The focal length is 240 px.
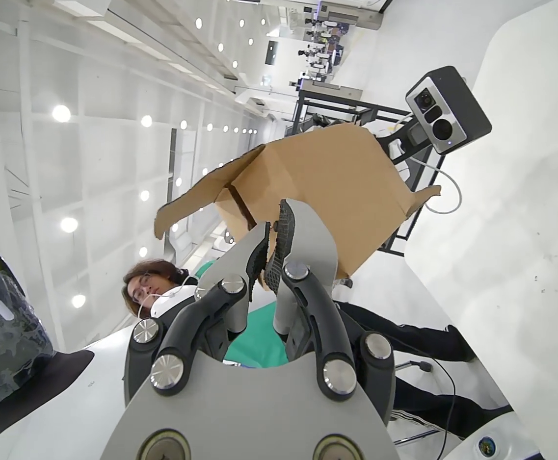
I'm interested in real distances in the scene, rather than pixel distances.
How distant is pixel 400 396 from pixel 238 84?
256.92 inches

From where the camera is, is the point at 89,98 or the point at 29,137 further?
the point at 89,98

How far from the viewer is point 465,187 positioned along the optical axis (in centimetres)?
50.2

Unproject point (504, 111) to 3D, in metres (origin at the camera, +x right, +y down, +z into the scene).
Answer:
(0.432, -0.225, 0.429)

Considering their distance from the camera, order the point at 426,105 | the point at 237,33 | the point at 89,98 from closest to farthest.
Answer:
the point at 426,105 < the point at 89,98 < the point at 237,33

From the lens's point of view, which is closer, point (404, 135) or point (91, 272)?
point (404, 135)

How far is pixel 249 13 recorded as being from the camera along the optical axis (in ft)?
15.600

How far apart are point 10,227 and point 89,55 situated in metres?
2.531

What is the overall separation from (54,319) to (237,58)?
6.041 metres

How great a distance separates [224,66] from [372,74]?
3.345m

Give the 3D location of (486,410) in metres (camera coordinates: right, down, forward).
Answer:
(0.786, 0.686, 0.892)

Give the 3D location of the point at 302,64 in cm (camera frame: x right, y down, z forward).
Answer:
(49.3, -366.3, 498.0)

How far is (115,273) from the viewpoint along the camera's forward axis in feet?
12.761

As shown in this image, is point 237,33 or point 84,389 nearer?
point 84,389

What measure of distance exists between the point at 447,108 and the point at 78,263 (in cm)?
444.6

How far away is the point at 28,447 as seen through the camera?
221mm

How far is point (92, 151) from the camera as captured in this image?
3185 mm

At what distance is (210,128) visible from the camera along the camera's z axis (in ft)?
17.571

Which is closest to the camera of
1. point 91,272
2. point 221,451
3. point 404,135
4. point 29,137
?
point 221,451

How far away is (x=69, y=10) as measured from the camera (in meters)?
2.498

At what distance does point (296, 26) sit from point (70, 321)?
265.59 inches

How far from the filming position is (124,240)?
393.1 centimetres

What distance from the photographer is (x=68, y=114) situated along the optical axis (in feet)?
9.231
